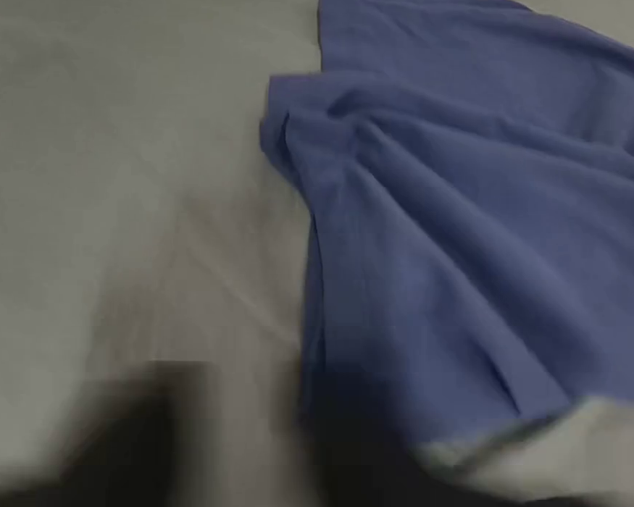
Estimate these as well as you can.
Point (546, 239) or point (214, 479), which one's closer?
Point (214, 479)
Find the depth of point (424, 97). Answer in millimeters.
Approximately 199 millimeters
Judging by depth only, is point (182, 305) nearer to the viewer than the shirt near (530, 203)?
Yep
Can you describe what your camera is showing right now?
A piece of crumpled fabric lies on a pale, slightly wrinkled surface, with the dark, blurry tips of my gripper at the bottom of the view.
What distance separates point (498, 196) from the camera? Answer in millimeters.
Approximately 187 millimeters
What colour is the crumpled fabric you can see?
It is a purplish blue.
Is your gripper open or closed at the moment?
It is open, with a gap between its two fingers.
